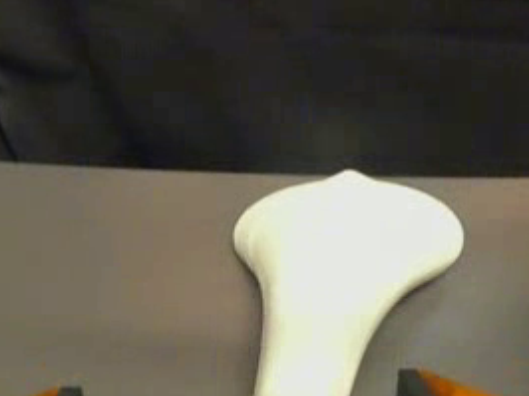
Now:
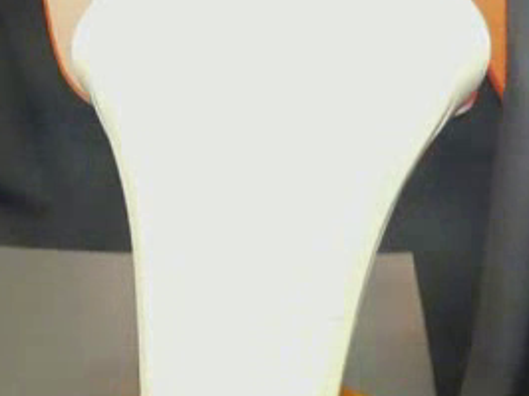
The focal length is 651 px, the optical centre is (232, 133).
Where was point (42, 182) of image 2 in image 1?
[64, 47]
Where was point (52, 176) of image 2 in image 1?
[75, 39]
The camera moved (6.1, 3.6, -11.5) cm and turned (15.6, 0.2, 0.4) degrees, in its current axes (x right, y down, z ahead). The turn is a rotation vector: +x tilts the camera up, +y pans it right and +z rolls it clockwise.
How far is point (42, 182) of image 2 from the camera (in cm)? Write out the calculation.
In image 1: (64, 47)
Lens distortion: too large to triangulate
Estimated depth ≈ 108.1 cm
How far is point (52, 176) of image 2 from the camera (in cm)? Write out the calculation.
In image 1: (75, 39)
Lens distortion: too large to triangulate
Estimated depth ≈ 106.7 cm
